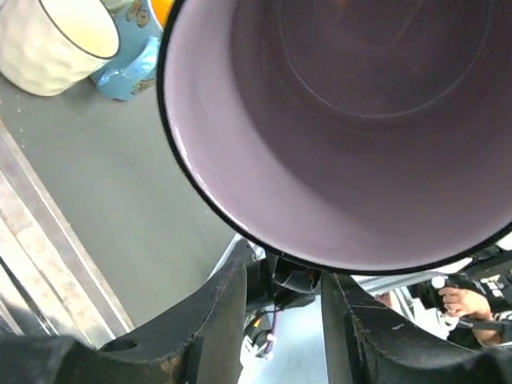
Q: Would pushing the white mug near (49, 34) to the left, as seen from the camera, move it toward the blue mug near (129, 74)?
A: No
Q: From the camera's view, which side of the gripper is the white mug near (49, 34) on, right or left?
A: Left
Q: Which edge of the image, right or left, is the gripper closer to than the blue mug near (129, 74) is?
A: Right
